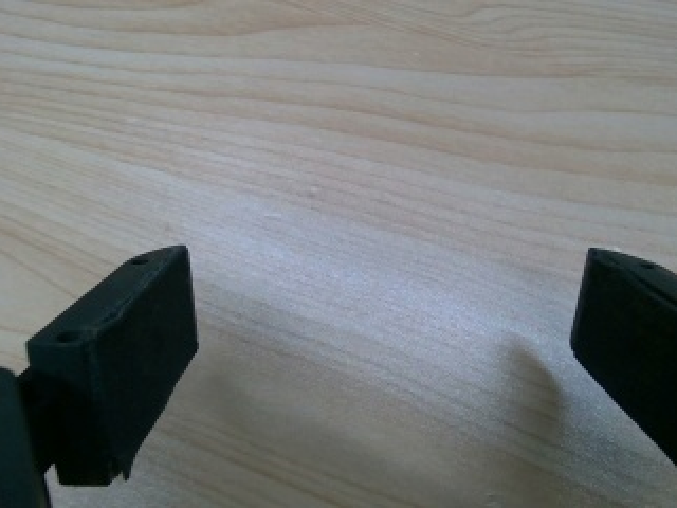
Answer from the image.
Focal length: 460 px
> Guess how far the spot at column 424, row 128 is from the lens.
14.5 cm.
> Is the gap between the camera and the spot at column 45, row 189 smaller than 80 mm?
No.
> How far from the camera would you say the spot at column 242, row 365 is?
11.0 cm.
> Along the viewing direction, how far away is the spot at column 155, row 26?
16.9 cm.
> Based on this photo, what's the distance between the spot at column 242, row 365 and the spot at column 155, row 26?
13.3 cm.
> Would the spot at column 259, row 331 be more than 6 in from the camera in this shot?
No.
